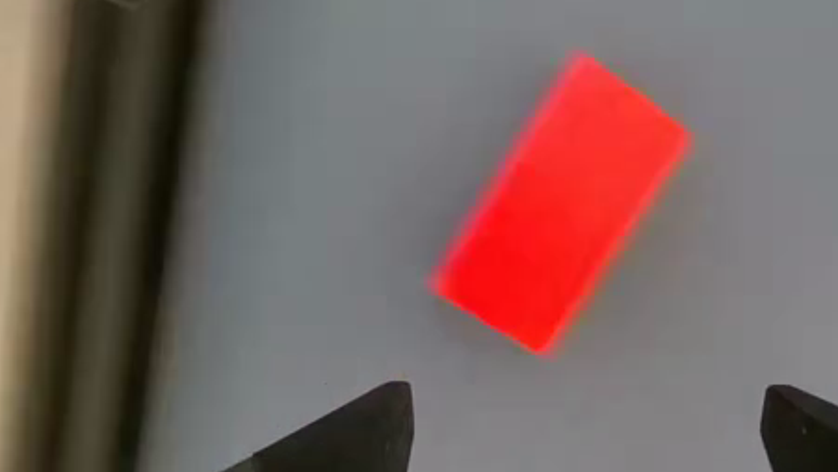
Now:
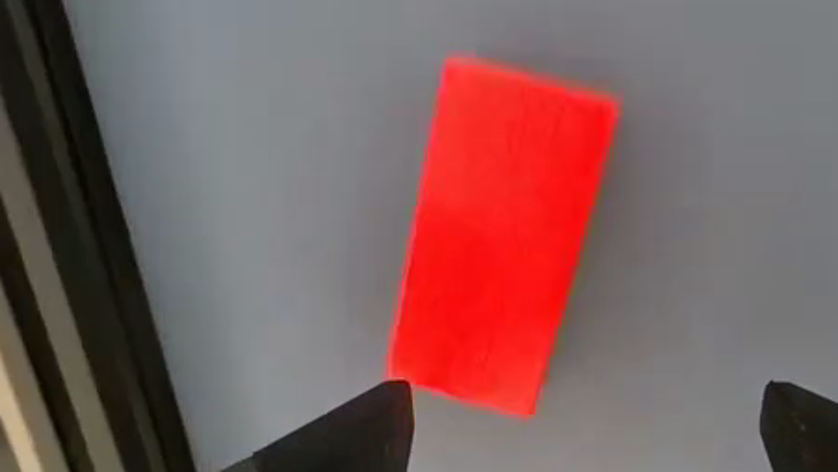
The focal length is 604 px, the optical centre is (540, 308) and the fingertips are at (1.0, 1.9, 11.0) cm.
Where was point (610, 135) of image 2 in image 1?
[677, 151]
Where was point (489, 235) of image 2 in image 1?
[554, 206]
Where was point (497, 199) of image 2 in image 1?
[570, 182]
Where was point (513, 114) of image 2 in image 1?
[607, 116]
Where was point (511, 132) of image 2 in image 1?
[600, 130]
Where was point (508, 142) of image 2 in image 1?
[595, 137]
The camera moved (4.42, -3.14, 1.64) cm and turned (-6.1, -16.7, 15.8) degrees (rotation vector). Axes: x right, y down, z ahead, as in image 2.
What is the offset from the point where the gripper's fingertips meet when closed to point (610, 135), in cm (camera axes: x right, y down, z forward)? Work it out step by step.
In image 1: (677, 151)
Lens distortion: small
Corrected for the turn = (677, 151) rotated by (6.1, 16.7, -15.8) degrees = (821, -4)
Shift in x = 821 - 610 = 211 px
Pixels from centre = 821 - 540 = 281 px
Depth = (focal length * move right - pixels from centre * move ahead) / shift = (604 * 4.42 - 281 * 1.64) / 211 = (2669.68 - 460.84) / 211 = 2208.84 / 211 = 10.5 cm
Right of the camera = (x - centre x) * depth / focal length = (610 - 540) * 10.5 / 604 = 1.2 cm
Down from the camera = (y - centre y) * depth / focal length = (135 - 308) * 10.5 / 604 = -3.0 cm
Offset = (right, down, depth) - fingertips = (1.2, -3.0, 10.5) - (1.0, 1.9, 11.0) = (0.2, -4.9, -0.5) cm
Is that point where the fingertips would close? no
